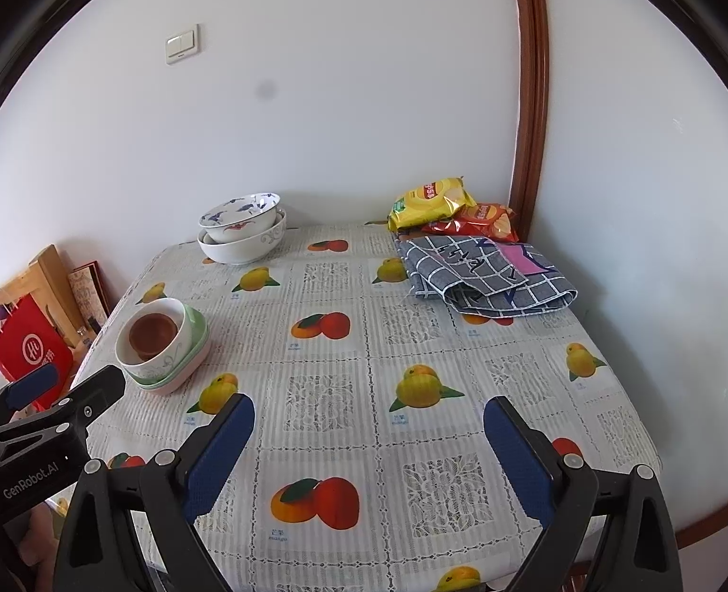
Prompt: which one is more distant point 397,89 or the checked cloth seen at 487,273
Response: point 397,89

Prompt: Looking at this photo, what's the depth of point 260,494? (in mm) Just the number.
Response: 221

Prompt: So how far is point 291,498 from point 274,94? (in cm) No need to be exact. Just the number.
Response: 72

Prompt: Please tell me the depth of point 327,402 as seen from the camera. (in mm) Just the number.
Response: 309

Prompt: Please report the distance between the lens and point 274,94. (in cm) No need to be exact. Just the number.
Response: 52

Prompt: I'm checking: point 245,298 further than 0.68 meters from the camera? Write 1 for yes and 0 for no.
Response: 0

